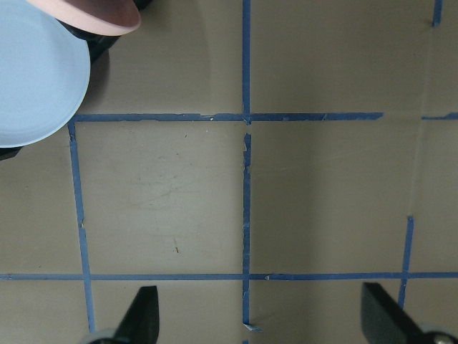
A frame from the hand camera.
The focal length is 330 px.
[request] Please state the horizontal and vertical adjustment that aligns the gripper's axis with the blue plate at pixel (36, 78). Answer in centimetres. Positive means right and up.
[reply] [-26.1, 14.7]
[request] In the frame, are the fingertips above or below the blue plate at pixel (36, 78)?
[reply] below
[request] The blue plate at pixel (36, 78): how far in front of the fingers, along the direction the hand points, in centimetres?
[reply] 27.6
